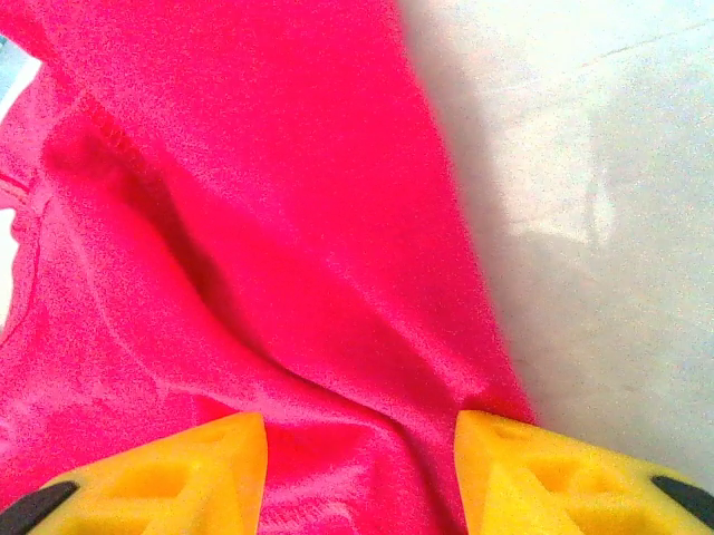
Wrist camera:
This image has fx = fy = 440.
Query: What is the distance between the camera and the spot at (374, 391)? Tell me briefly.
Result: 0.101 m from the camera.
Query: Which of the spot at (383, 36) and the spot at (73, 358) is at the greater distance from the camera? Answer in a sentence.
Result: The spot at (73, 358) is farther.
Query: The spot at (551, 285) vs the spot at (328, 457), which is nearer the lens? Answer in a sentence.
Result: The spot at (551, 285) is closer.
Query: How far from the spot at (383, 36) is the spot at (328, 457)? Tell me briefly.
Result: Just about 0.100 m.
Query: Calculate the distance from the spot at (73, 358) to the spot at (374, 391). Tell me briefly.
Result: About 0.135 m apart.
